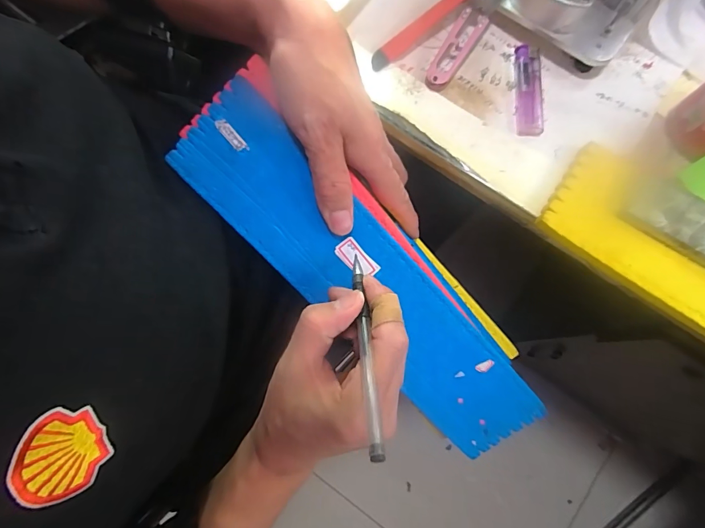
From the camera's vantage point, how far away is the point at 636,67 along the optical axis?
316mm

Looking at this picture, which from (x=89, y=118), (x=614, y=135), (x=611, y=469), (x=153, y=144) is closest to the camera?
(x=89, y=118)

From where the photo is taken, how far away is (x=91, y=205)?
7.83 inches

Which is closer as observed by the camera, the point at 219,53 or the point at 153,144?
the point at 153,144

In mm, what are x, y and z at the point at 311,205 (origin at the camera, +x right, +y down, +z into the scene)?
(-29, -42, 273)

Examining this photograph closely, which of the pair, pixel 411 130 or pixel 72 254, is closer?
pixel 72 254

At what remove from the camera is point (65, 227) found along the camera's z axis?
7.10 inches

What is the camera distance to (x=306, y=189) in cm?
27.1

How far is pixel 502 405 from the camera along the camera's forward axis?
1.008 ft

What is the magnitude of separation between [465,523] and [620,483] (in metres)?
0.34

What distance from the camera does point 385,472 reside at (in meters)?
0.86

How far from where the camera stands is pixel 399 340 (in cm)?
22.3

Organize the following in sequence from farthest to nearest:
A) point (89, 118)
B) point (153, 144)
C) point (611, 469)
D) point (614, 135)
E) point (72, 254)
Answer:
point (611, 469) → point (614, 135) → point (153, 144) → point (89, 118) → point (72, 254)

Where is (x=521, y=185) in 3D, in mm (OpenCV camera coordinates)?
(130, -60, 292)

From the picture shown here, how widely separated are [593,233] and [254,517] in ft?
1.01

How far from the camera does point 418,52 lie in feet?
1.06

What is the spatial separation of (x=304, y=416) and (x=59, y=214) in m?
0.17

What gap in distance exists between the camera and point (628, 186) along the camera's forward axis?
11.00 inches

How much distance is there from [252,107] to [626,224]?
27.3 centimetres

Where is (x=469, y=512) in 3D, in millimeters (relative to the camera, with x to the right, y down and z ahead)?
(259, 546, 827)

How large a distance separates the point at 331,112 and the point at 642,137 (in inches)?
9.71

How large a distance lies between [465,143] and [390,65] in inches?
3.61
